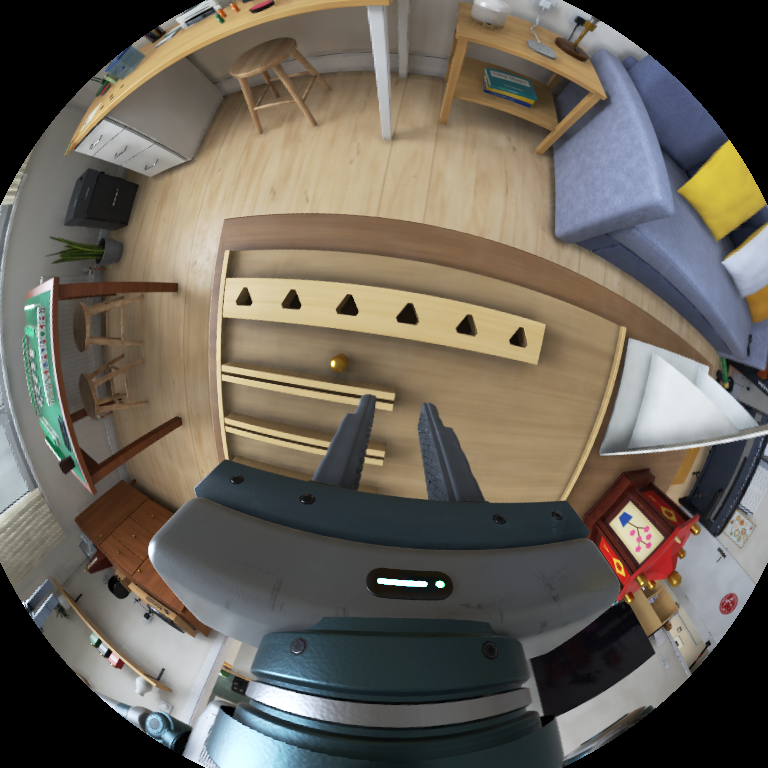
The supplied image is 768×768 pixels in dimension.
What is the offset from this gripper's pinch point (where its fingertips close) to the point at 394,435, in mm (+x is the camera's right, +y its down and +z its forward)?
(2, 38, 92)

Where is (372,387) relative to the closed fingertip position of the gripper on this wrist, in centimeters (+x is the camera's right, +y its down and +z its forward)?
(-2.3, -2.0, 6.3)

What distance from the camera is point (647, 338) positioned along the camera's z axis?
24.9 centimetres

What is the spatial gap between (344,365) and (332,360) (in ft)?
0.044

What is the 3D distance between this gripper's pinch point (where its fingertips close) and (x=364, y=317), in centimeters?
10.0

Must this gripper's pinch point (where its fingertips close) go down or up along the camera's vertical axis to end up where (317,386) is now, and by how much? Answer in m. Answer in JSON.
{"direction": "up", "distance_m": 0.021}

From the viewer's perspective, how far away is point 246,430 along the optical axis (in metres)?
0.288

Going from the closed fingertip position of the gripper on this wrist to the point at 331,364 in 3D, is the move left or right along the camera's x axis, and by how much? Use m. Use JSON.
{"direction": "left", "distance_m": 0.065}

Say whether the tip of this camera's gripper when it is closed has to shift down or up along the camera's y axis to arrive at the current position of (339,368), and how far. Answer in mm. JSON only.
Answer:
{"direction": "up", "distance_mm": 39}

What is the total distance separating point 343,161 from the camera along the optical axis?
0.808 metres

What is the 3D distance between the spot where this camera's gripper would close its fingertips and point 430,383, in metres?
0.087

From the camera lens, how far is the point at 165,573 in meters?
0.031

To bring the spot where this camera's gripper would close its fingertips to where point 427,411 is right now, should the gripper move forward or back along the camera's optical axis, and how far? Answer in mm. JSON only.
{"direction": "back", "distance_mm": 23}

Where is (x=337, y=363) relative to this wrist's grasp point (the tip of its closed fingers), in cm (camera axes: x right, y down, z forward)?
(-5.8, -4.4, 4.9)

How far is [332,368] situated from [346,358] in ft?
0.066

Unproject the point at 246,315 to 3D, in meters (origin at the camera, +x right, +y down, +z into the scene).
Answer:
(-0.152, -0.076, 0.246)

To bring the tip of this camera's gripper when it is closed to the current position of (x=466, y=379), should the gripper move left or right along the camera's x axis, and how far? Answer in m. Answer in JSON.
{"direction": "right", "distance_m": 0.082}

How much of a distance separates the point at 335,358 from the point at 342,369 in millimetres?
14

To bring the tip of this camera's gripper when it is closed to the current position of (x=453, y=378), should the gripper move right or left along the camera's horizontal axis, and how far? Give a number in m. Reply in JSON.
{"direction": "right", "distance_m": 0.067}

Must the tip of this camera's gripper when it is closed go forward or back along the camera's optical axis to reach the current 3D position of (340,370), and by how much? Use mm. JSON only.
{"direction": "forward", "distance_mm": 54}
